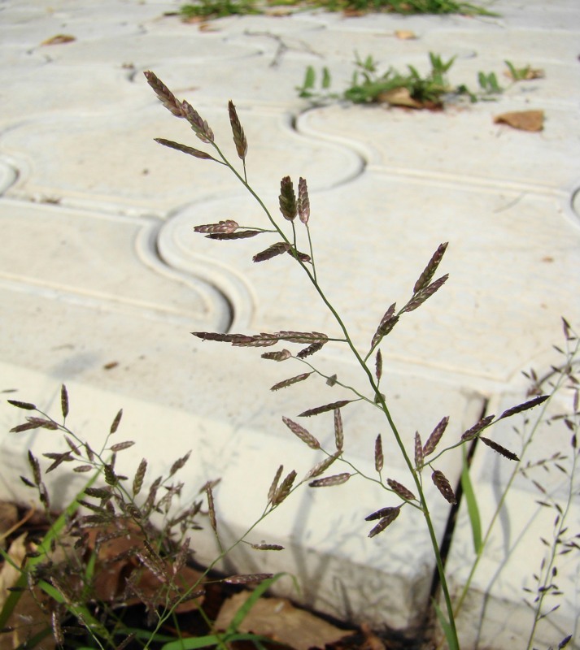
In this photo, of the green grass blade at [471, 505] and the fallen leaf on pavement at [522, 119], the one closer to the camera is the green grass blade.
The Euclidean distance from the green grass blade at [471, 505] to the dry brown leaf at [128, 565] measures 15.3 centimetres.
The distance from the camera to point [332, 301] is 58.6 centimetres.
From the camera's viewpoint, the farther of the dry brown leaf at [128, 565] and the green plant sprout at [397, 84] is the green plant sprout.
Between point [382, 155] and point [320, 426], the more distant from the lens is point [382, 155].
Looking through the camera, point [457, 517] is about 46.6 centimetres away.
